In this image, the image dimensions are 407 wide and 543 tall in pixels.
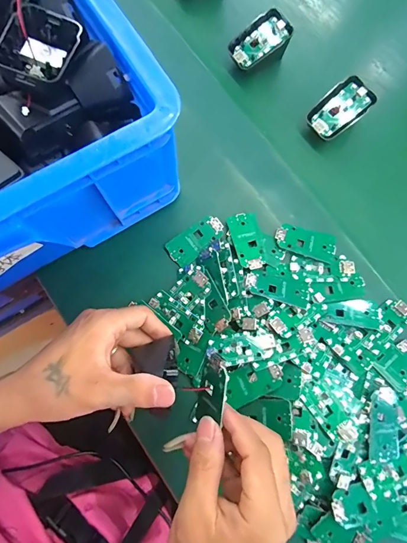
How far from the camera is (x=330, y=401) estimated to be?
0.300 meters

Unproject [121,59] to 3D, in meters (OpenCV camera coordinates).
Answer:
(-0.063, -0.162, 0.257)

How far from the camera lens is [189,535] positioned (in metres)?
0.211

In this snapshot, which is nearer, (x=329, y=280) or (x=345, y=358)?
(x=345, y=358)

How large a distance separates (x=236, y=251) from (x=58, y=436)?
30.6cm

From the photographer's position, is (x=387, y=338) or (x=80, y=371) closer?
(x=80, y=371)

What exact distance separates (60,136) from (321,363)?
0.300 meters

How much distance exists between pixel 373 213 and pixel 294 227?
0.388 meters

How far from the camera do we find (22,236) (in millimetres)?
253

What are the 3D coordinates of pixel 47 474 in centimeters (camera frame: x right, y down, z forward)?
(-17.7, 23.0, 38.1)

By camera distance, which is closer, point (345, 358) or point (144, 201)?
point (345, 358)

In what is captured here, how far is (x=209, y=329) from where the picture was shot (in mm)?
338

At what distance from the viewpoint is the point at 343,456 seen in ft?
0.975

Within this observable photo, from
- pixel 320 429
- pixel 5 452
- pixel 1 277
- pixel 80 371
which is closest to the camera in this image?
pixel 80 371

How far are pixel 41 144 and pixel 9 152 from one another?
0.052 metres

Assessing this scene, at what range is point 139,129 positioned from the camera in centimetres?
23.2

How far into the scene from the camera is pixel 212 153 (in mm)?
423

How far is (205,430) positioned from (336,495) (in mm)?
150

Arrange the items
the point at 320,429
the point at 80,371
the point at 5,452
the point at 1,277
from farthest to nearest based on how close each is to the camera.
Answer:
the point at 5,452, the point at 1,277, the point at 320,429, the point at 80,371

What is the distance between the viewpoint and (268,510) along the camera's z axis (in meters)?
0.201

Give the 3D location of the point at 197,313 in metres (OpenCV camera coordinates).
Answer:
(-0.006, 0.043, 0.343)

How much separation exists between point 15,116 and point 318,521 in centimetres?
41.9

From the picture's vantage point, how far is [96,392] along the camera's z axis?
23.4 cm
